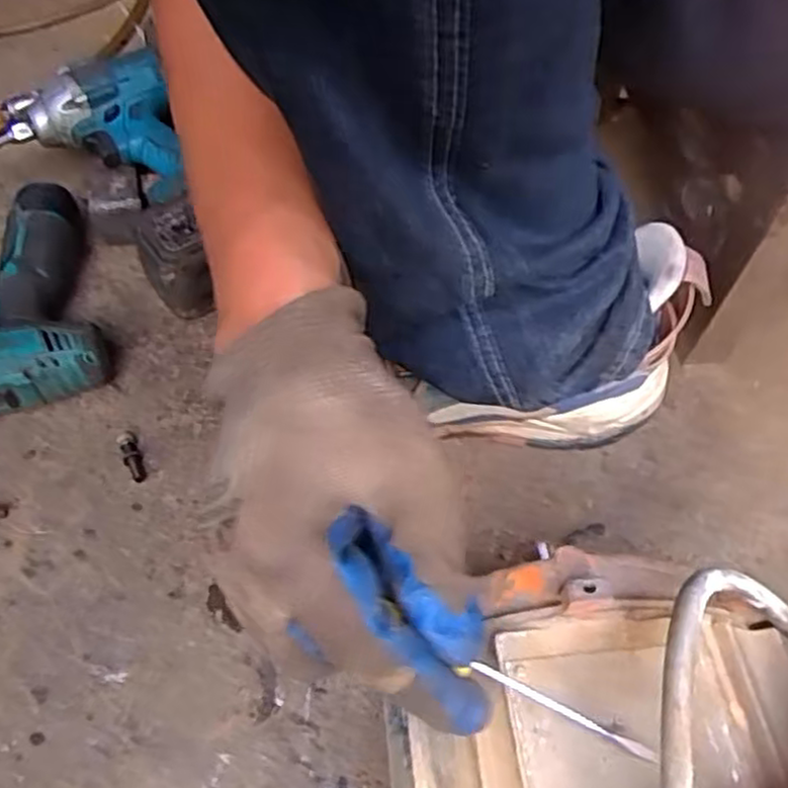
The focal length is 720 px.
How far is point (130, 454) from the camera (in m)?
0.49
